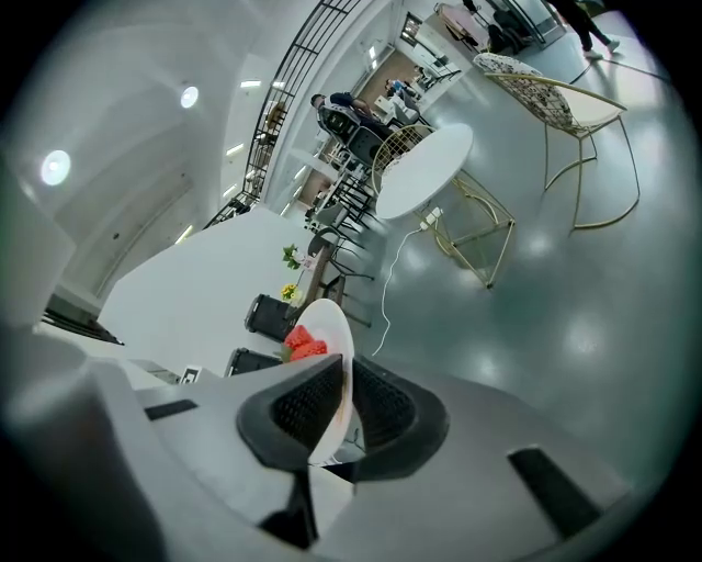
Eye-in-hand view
Distance from the point at (382, 314) to the tabletop near (422, 173)?
A. 0.7 m
B. 2.0 m
C. 1.1 m

C

Give me the range from the camera to the tabletop near (422, 173).
A. 0.5 m
B. 0.2 m
C. 0.4 m
D. 0.7 m

A

Check which of the point at (278, 303) and the point at (256, 143) is farther from the camera.
A. the point at (256, 143)
B. the point at (278, 303)

A

Estimate depth: the point at (382, 314).
A. 1.4 m
B. 0.7 m

A

Depth to the point at (412, 239), please.
A. 0.7 m
B. 1.5 m

B

Between the point at (500, 283) and the point at (414, 324), which is further from where the shot was taken?
A. the point at (500, 283)
B. the point at (414, 324)

B

